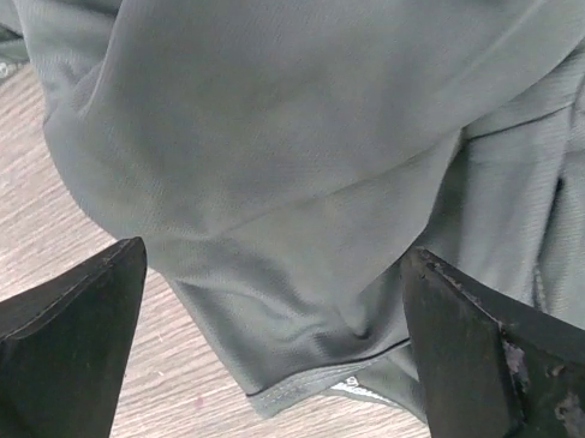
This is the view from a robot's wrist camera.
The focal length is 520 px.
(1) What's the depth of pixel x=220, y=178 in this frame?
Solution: 17.1 centimetres
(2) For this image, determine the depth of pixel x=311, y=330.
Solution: 22.0 centimetres
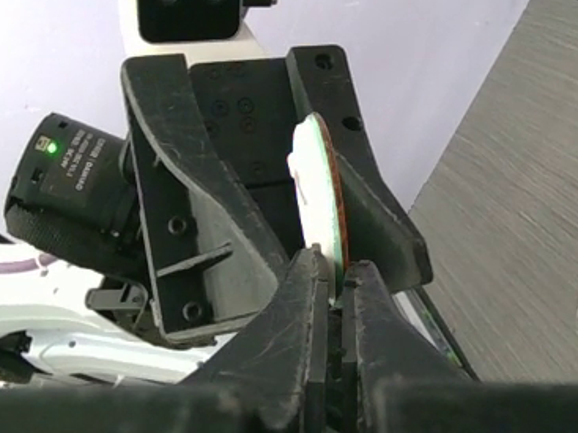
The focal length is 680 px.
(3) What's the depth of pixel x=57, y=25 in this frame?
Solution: 69.7 centimetres
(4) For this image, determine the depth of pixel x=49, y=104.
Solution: 72.4 centimetres
